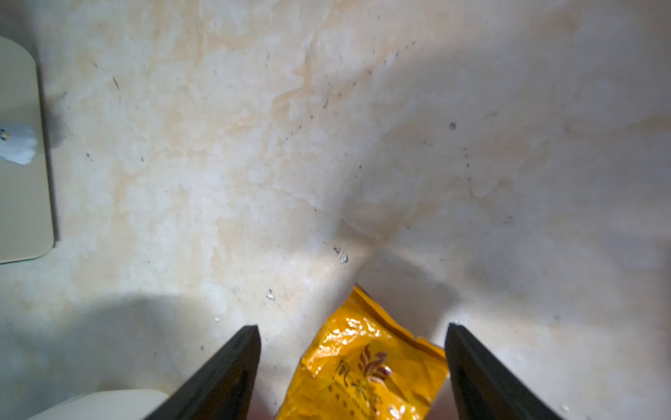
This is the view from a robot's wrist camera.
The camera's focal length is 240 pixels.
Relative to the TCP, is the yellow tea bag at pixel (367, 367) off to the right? Yes.
